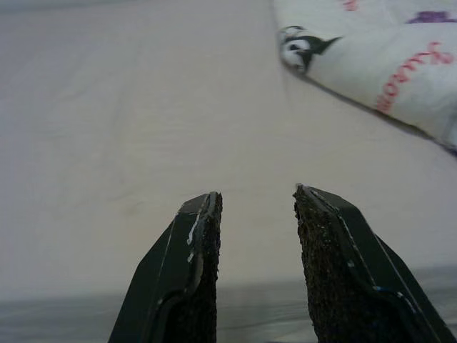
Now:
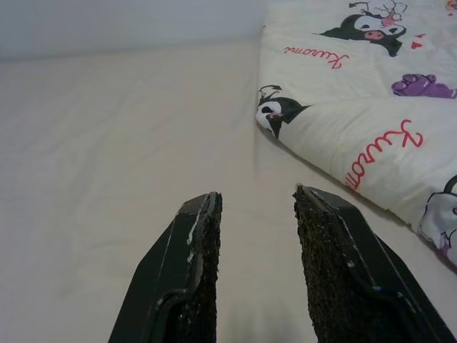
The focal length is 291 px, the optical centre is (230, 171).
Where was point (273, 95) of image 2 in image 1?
[296, 34]
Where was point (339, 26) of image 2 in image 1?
out of view
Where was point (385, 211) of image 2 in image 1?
[413, 127]
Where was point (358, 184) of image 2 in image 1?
[389, 104]
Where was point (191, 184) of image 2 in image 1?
[231, 115]
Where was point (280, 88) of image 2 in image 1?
[302, 28]
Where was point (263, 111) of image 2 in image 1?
[290, 48]
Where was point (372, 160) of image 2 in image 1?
[404, 79]
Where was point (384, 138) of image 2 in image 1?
[416, 59]
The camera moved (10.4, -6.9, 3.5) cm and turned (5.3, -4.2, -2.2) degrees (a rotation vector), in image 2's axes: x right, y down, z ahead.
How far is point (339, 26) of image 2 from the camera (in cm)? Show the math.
Same point in image 1: out of view, so can't triangulate
Depth by eye ≈ 72.2 cm
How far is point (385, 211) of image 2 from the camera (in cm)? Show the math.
Same point in image 1: (413, 127)
Lens distortion: small
Without the rotation = (413, 127) rotated by (-5.3, 4.2, 2.2) degrees = (444, 160)
Disparity in x = 444 − 385 = 59 px
Pixels from centre = 444 − 230 = 214 px
Depth = (focal length × move right − pixels from centre × move ahead) ÷ disparity = (291 × 10.4 − 214 × 3.5) ÷ 59 = (3026.4 − 749) ÷ 59 = 2277.4 ÷ 59 = 38.6 cm
